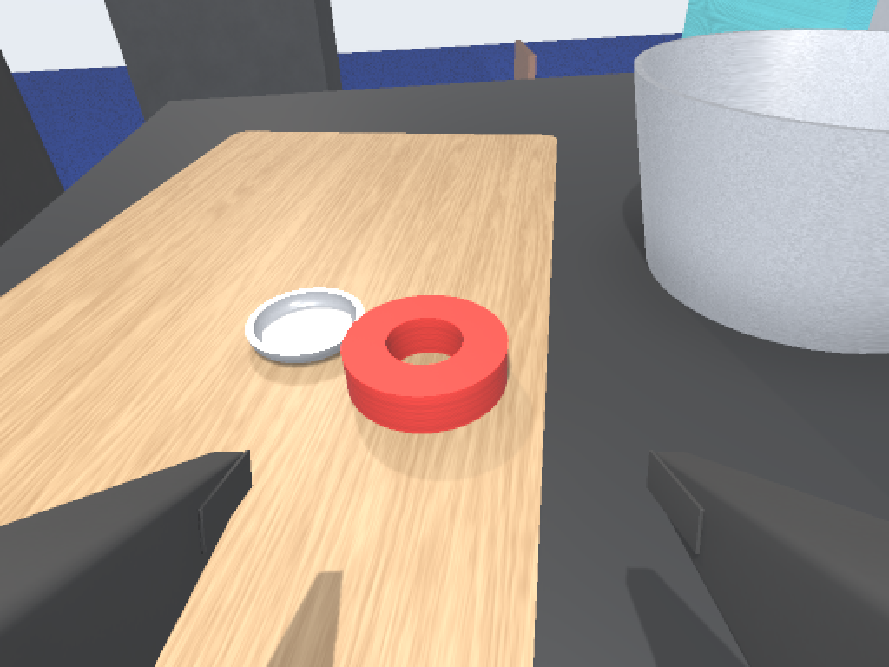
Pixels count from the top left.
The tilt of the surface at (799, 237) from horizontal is 78 deg.
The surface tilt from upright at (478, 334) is 90 deg.
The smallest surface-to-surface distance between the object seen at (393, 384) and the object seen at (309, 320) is 5 millimeters.
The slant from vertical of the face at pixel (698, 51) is 11 deg.
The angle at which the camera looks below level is 36 deg.
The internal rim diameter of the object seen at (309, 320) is 48 millimeters.
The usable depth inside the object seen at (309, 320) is 6 millimeters.
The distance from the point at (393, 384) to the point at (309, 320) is 85 millimeters.
